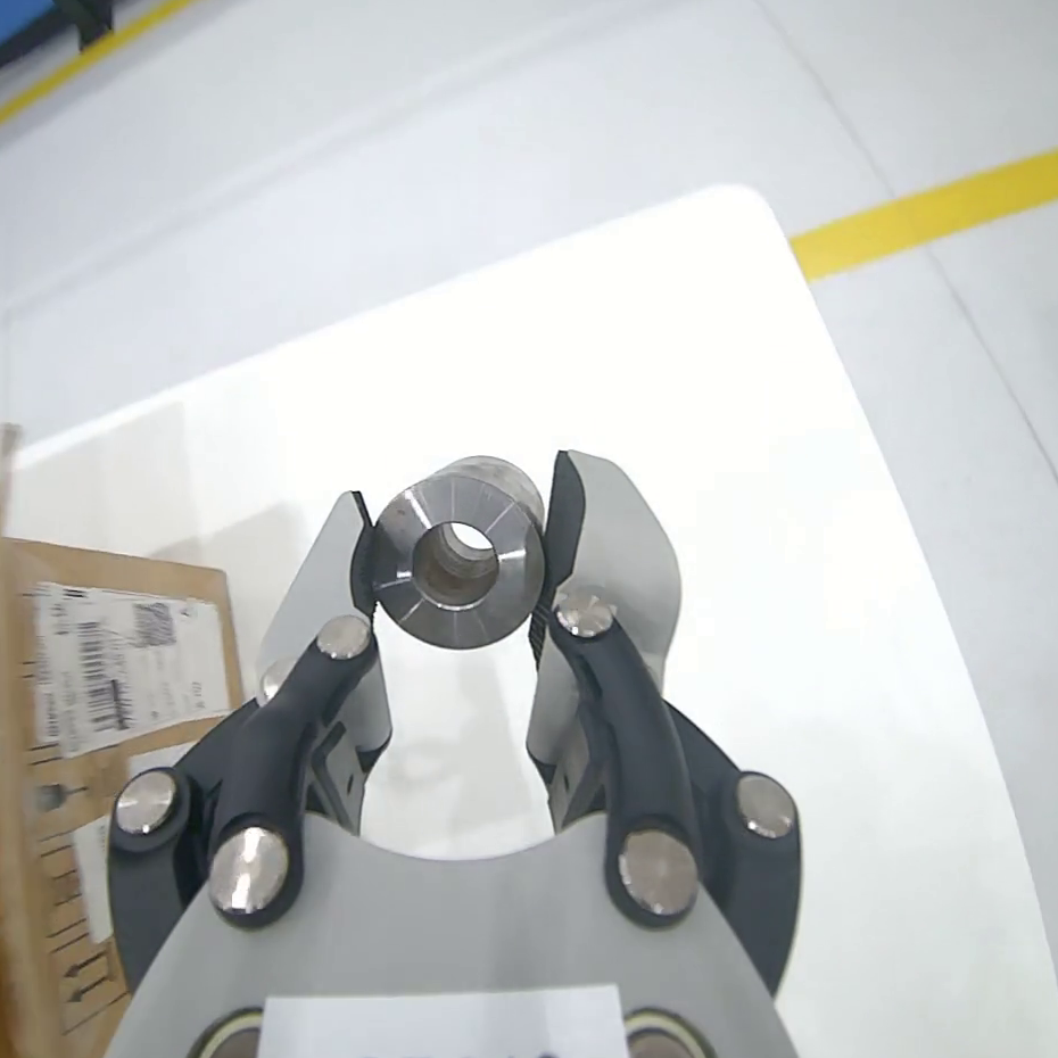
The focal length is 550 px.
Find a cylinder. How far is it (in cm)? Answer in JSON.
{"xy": [443, 565], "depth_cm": 11.6}
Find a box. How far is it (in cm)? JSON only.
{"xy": [13, 874], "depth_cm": 20.6}
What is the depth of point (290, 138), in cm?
133.0
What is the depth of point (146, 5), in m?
1.62
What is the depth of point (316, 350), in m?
0.41
